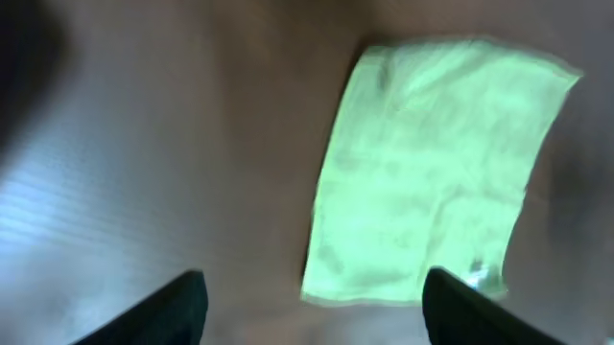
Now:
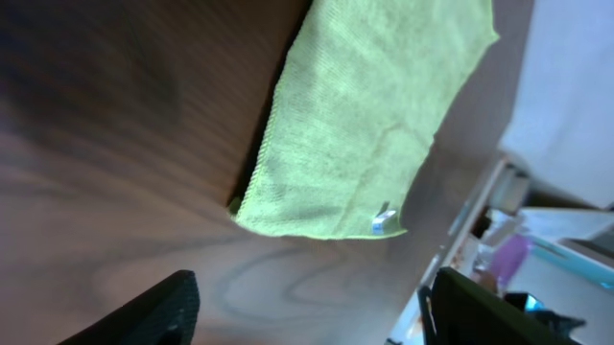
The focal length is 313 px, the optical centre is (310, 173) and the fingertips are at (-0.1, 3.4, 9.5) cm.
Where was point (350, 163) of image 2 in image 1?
[409, 236]
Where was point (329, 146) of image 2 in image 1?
[379, 228]
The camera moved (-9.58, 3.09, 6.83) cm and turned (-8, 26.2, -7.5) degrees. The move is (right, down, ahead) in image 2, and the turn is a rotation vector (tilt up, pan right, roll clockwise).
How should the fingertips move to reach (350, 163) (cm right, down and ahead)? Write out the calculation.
Same point in image 1: (409, 236)
Lens distortion: small
With the camera's turn undone = (409, 236) rotated by (8, -26.2, 7.5) degrees = (256, 192)
Shift in x = 256 − 350 = -94 px
Pixels from centre = 256 − 310 = -54 px
Depth = (focal length × move right − pixels from centre × move ahead) ÷ shift = (313 × (-9.58) − (-54) × 6.83) ÷ (-94) = (-2998.54 − (-368.82)) ÷ (-94) = -2629.72 ÷ (-94) = 28.0 cm
Right of the camera = (x − centre x) × depth ÷ focal length = (350 − 310) × 28.0 ÷ 313 = 3.6 cm
Down from the camera = (y − centre y) × depth ÷ focal length = (163 − 173) × 28.0 ÷ 313 = -0.9 cm
From the fingertips = (right, down, depth) − fingertips = (3.6, -0.9, 28.0) − (-0.1, 3.4, 9.5) = (3.7, -4.3, 18.5) cm
Between the fingers? no
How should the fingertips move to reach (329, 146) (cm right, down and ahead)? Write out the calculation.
Same point in image 1: (379, 228)
Lens distortion: small
With the camera's turn undone = (379, 228) rotated by (8, -26.2, 7.5) degrees = (229, 182)
Shift in x = 229 − 329 = -100 px
Pixels from centre = 229 − 310 = -81 px
Depth = (focal length × move right − pixels from centre × move ahead) ÷ shift = (313 × (-9.58) − (-81) × 6.83) ÷ (-100) = (-2998.54 − (-553.23)) ÷ (-100) = -2445.31 ÷ (-100) = 24.5 cm
Right of the camera = (x − centre x) × depth ÷ focal length = (329 − 310) × 24.5 ÷ 313 = 1.5 cm
Down from the camera = (y − centre y) × depth ÷ focal length = (146 − 173) × 24.5 ÷ 313 = -2.1 cm
From the fingertips = (right, down, depth) − fingertips = (1.5, -2.1, 24.5) − (-0.1, 3.4, 9.5) = (1.6, -5.5, 15.0) cm
Between the fingers? no
